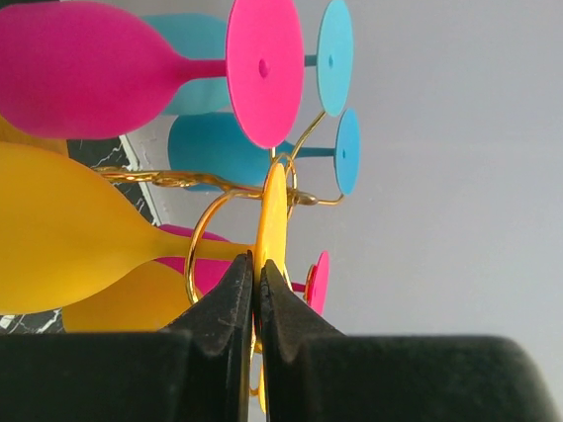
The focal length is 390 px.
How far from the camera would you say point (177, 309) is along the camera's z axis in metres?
0.269

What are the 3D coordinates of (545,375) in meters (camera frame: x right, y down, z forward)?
(0.380, 0.237, 0.569)

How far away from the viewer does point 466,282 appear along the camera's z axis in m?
0.528

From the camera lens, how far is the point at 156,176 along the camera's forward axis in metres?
0.318

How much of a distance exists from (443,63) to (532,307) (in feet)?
1.119

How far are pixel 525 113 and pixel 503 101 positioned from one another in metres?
0.024

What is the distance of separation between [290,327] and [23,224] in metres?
0.122

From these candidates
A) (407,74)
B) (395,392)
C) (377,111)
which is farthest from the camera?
(377,111)

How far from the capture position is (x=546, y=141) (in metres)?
0.388

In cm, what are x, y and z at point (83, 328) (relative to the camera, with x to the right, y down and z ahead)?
(-14.4, 8.6, 27.2)

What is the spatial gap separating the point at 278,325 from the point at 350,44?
256mm

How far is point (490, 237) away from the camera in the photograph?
0.474 meters

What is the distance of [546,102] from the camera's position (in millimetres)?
368

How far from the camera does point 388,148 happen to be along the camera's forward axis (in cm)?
45.2

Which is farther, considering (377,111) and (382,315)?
(382,315)

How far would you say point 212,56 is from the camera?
27.9 centimetres

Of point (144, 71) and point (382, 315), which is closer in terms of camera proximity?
point (144, 71)
